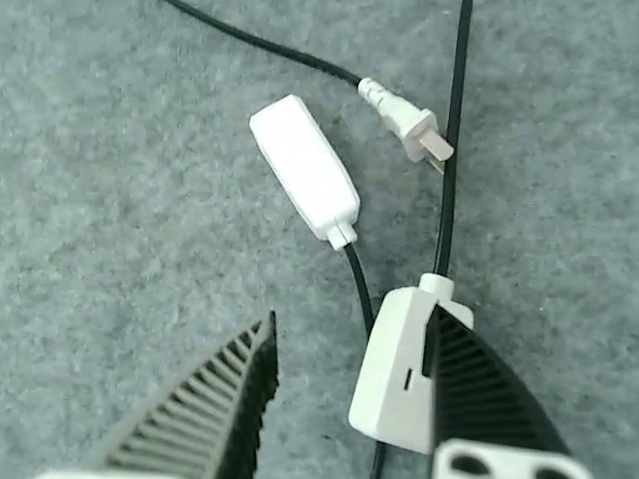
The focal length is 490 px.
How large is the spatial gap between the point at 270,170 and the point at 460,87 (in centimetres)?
8.5

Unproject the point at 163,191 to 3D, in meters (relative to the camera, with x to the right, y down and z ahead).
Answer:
(-0.065, -0.020, 0.204)

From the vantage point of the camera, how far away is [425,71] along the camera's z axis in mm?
208

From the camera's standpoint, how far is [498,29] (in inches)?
8.25

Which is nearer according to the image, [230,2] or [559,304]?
[559,304]

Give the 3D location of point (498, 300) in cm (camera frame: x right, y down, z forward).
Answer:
(6.6, 2.3, 18.0)

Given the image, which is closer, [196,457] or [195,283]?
[196,457]

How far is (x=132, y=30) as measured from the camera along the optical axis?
0.746 ft

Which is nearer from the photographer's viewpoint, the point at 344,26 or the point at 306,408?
the point at 306,408

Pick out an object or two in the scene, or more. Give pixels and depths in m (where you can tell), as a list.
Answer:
- grey mat (112, 199): 0.205 m
- loose plug (410, 127): 0.179 m
- black cord (454, 112)

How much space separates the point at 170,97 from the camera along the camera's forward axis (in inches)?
8.51

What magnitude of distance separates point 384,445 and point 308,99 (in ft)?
0.46

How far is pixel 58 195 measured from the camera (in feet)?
0.68

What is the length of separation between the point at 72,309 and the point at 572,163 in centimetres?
20.5

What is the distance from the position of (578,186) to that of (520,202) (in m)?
0.02

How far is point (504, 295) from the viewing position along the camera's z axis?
18.0 centimetres

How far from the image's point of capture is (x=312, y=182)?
17.1 centimetres

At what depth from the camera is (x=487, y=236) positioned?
18.6 centimetres
